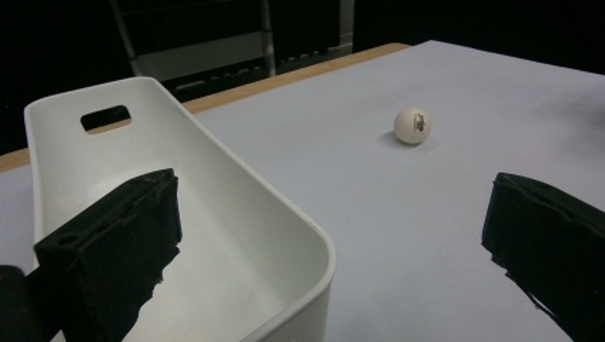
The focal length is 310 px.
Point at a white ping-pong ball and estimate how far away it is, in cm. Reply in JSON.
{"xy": [413, 120], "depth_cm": 32.8}
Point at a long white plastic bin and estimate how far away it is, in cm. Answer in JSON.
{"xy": [243, 291], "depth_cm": 21.1}
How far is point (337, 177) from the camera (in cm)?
30.7
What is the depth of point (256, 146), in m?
0.361
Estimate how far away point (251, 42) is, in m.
1.867
